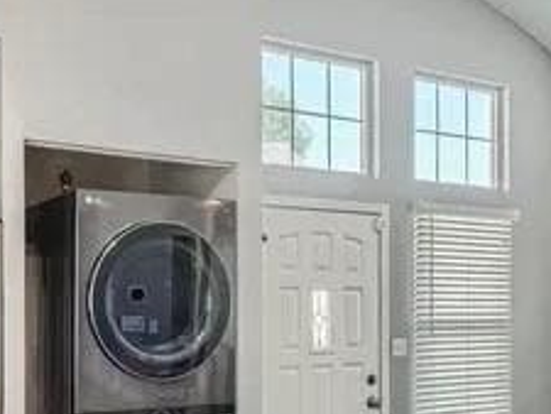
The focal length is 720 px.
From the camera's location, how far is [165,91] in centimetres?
296

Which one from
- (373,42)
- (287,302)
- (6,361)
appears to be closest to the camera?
(6,361)

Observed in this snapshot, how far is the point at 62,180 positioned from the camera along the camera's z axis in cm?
298

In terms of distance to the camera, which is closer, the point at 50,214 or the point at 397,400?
the point at 50,214

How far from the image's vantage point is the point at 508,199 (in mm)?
5482

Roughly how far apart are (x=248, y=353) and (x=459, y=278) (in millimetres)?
2425

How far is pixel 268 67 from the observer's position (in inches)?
178

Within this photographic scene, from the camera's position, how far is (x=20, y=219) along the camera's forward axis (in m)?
2.54

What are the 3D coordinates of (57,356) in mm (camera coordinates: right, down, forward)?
(-813, 554, 2562)

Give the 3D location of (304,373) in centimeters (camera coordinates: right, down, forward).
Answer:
(16, 96, 414)

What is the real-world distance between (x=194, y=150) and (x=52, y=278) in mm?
790

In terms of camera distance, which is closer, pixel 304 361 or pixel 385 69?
pixel 304 361

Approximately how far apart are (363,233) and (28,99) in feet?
8.17

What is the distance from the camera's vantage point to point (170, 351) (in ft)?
8.89

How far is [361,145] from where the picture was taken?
4825mm

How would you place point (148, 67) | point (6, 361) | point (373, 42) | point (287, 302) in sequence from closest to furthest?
point (6, 361) < point (148, 67) < point (287, 302) < point (373, 42)

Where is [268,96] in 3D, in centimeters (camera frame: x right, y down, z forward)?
(-7, -63, 448)

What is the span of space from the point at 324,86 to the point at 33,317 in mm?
2565

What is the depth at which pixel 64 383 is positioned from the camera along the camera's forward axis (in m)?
2.49

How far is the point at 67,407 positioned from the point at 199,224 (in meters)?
0.87

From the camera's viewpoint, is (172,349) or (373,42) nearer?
(172,349)

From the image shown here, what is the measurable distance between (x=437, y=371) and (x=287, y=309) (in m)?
1.26

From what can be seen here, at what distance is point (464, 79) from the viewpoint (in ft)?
17.8
